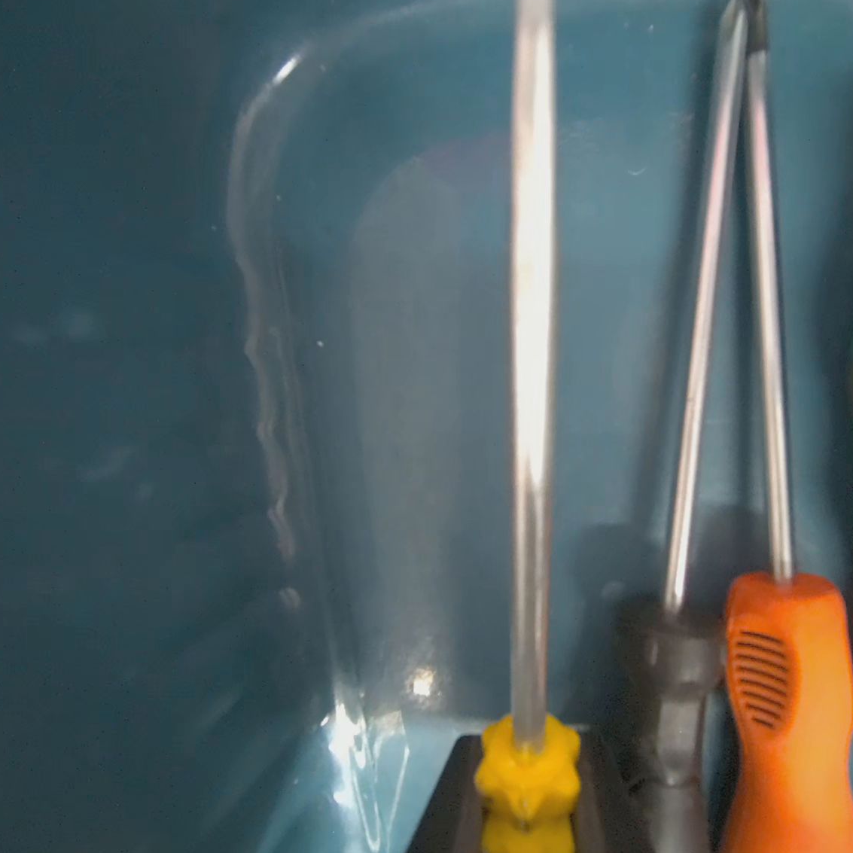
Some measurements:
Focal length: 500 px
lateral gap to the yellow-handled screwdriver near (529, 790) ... right: 0.4 centimetres
